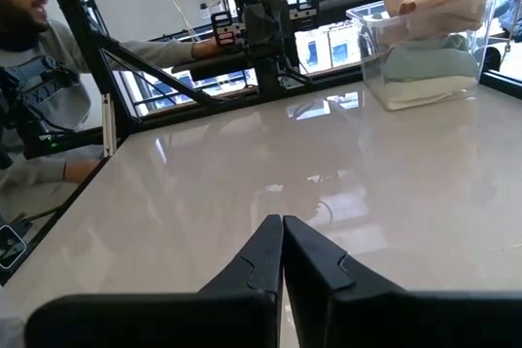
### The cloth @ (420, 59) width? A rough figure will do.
6 cm.

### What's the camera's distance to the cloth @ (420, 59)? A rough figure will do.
49 cm.

